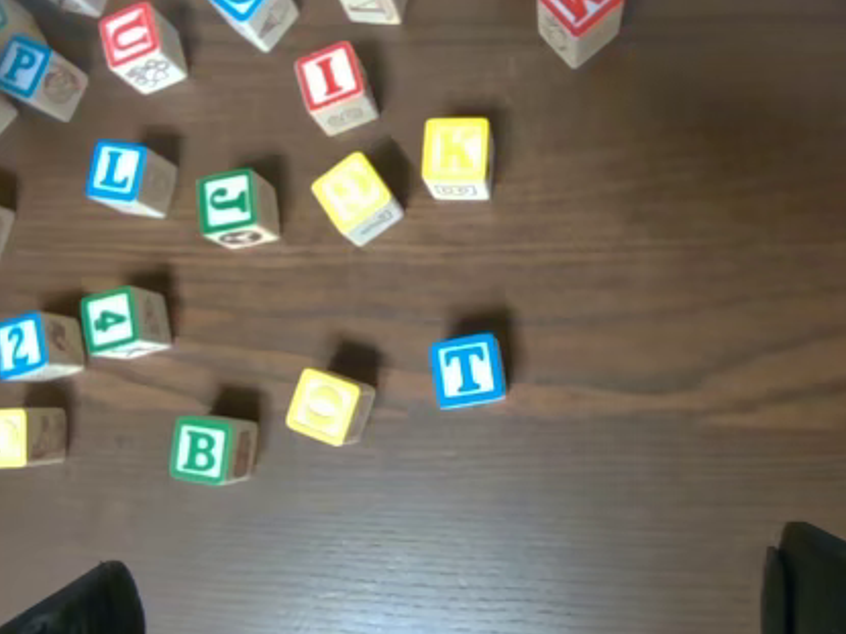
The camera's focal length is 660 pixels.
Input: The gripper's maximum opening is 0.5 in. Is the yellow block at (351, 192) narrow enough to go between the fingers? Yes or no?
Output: no
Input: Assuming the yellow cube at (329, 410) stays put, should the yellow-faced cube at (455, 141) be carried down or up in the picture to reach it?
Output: down
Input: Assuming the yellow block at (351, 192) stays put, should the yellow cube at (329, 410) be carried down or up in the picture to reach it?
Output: up
